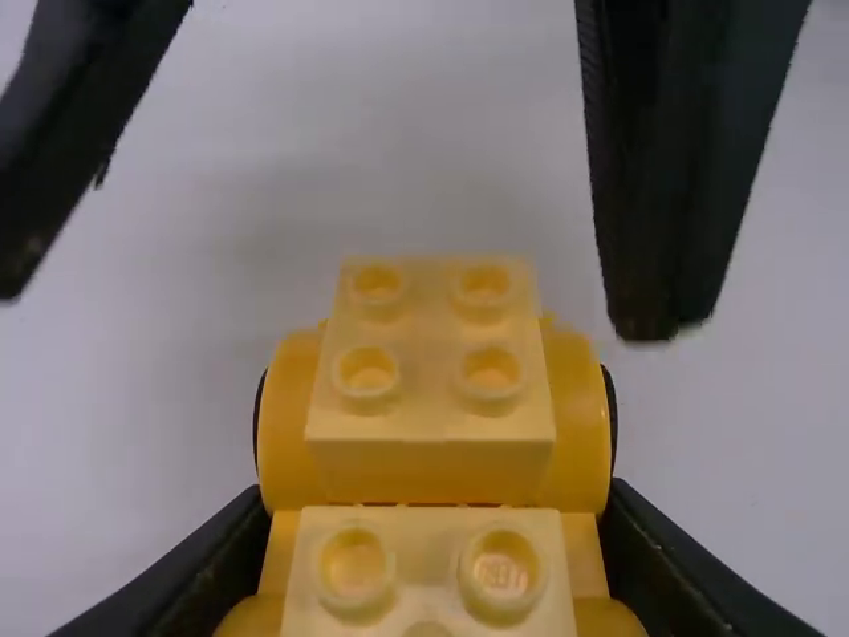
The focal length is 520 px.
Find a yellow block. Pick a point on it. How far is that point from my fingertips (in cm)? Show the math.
Where the fingertips would meet: at (438, 511), depth ≈ 9.5 cm
Yellow block: at (411, 571), depth ≈ 6.1 cm
Ahead = object depth − fingertip depth = 6.1 − 9.5 = -3.4 cm
Right of the fingertips ≈ -0.3 cm
Down from the fingertips ≈ -0.5 cm
Distance = √(ahead² + right² + down²) = √((-3.4)² + (-0.3)² + (-0.5)²) = 3.4 cm
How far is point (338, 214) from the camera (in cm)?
16.0
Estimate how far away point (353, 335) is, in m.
0.080
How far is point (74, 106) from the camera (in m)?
0.060
